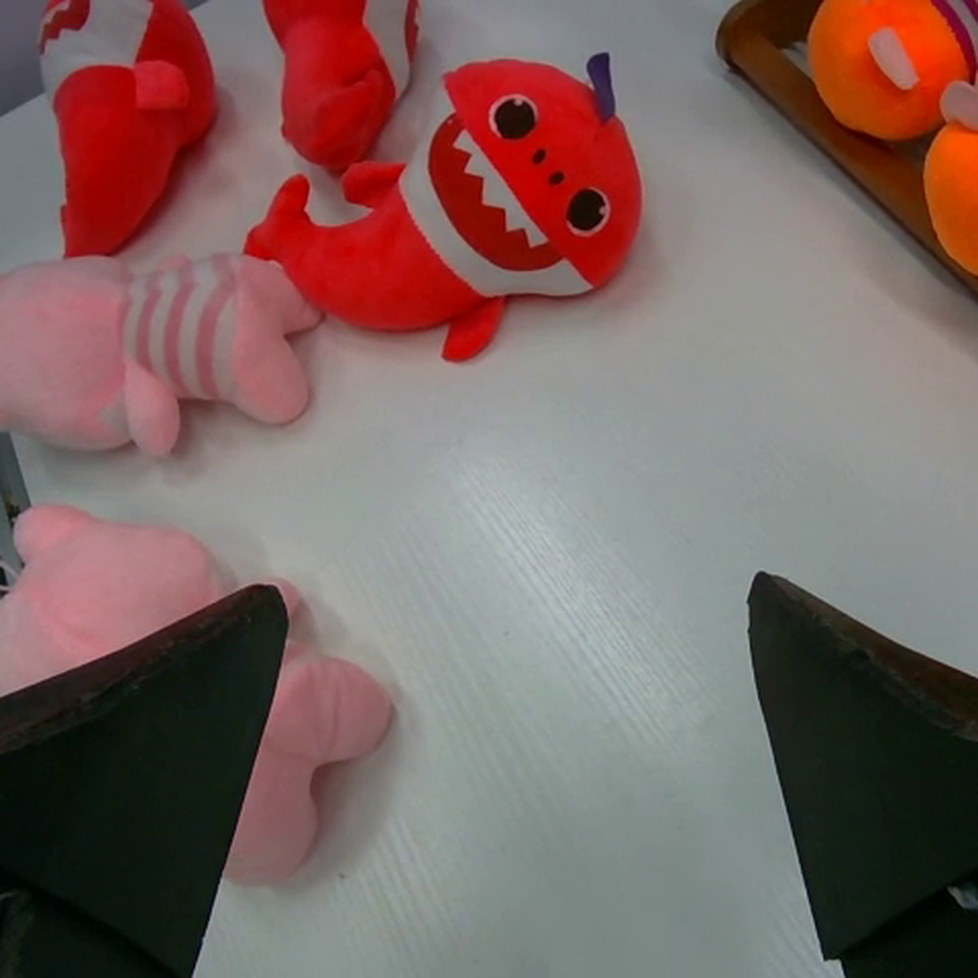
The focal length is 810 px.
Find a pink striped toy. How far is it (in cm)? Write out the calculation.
Pixel: (86, 347)
Opposite edges: (129, 271), (131, 440)
Size in the image = √((131 - 129)² + (440 - 271)²) = 169 px
Real size ≈ 9.1 cm
Depth = focal length × real size / size in the image = 810 × 9.1 / 169 = 43.6 cm
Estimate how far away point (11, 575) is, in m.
0.443
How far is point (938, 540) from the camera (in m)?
0.352
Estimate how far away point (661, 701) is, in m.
0.343
